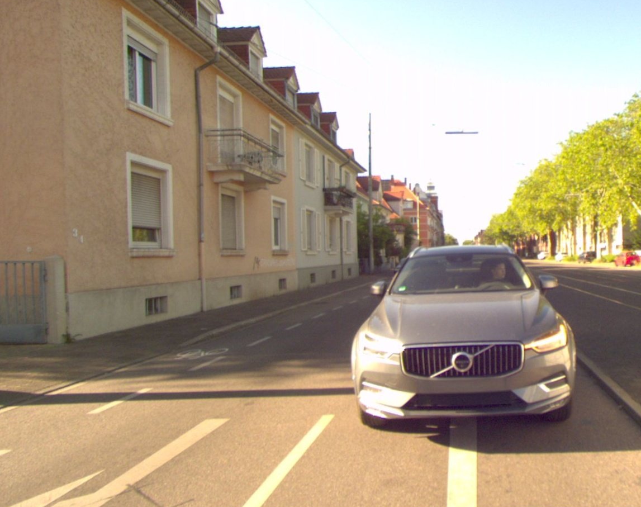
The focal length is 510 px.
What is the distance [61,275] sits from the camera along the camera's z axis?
10.9 meters

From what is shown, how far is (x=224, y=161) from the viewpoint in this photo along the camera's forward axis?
15.7m

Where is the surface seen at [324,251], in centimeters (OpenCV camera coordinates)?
(57, -9, 2755)

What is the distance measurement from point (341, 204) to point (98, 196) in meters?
16.9

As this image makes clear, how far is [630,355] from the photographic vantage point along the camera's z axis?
6516mm

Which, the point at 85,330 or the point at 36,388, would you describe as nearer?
the point at 36,388

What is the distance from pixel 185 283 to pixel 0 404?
738 centimetres

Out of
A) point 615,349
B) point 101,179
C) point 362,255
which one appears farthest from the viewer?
point 362,255

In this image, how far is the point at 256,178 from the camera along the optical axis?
16.7 metres

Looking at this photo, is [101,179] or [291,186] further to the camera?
[291,186]

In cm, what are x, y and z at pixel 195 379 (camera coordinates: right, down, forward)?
(-166, 183, 814)

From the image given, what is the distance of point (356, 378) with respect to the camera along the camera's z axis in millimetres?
4110

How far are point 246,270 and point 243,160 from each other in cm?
403

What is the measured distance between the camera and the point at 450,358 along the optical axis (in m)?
3.67

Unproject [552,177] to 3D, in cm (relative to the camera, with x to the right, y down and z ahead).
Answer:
(3272, -1087, 6612)

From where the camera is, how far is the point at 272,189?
20643 millimetres

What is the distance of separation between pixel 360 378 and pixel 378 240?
3622 centimetres

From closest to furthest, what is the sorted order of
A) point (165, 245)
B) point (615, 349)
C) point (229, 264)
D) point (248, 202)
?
point (615, 349) < point (165, 245) < point (229, 264) < point (248, 202)

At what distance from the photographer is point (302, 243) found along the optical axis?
78.1 feet

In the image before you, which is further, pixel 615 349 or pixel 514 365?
pixel 615 349

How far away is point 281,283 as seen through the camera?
21.9 meters

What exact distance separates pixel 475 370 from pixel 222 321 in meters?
11.1

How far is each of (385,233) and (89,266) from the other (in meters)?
28.9
